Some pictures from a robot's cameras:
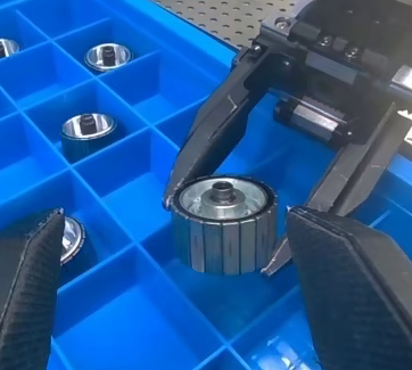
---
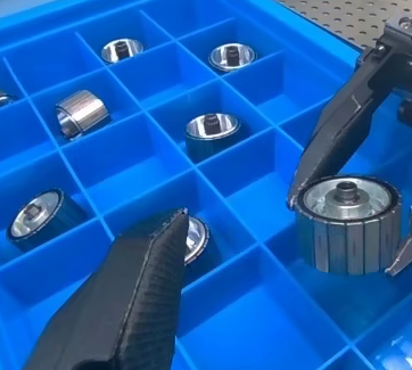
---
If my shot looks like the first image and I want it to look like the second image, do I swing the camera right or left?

Left

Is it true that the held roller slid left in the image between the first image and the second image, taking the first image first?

No

